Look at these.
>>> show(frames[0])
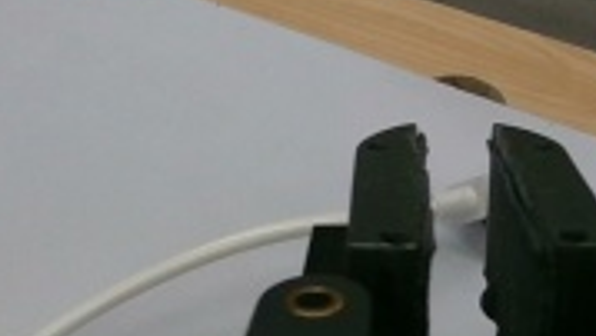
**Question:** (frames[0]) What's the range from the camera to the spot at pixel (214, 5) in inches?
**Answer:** 16.8

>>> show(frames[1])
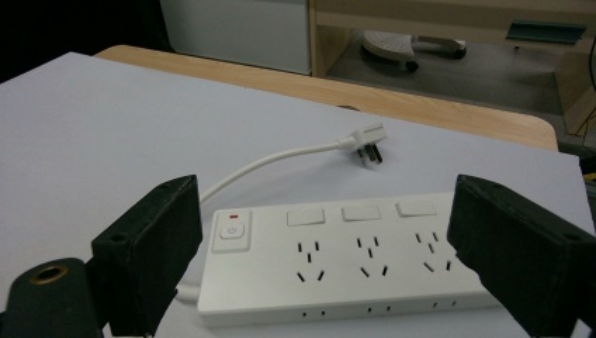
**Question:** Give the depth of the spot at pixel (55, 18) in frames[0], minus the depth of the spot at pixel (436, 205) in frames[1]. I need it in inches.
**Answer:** 6.9

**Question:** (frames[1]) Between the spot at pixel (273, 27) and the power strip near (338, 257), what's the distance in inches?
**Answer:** 60.5

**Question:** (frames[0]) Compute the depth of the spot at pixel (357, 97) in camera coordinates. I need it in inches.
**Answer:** 14.3

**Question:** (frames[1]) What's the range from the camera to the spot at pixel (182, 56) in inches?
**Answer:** 23.4

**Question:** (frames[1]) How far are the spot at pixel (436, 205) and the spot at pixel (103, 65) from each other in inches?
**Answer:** 22.9

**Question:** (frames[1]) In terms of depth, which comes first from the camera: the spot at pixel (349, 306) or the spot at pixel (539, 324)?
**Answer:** spot at pixel (539, 324)

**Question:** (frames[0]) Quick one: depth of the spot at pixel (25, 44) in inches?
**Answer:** 15.9

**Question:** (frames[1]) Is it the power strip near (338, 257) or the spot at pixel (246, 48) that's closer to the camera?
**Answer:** power strip near (338, 257)

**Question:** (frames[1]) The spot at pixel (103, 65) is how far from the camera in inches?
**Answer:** 21.2

